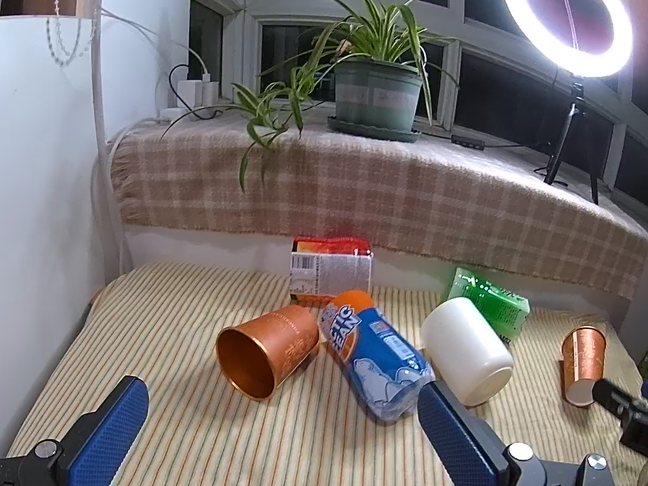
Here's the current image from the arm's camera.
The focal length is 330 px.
Panning a tight window horizontally from the white cup located at (470, 359) toward the small copper cup located at (283, 337): is that a pan to the left or right? -> left
Suppose a hand passes sideways just in front of the lens, blocking the white cup located at (470, 359) earlier than the small copper cup located at (283, 337). From which side, right or left, did it enter? -> right
Which side of the image is free of the striped cloth located at (225, 477), left or right? -> right
Is more or less of the striped cloth located at (225, 477) found on the photo's left half than on its right half? -> more
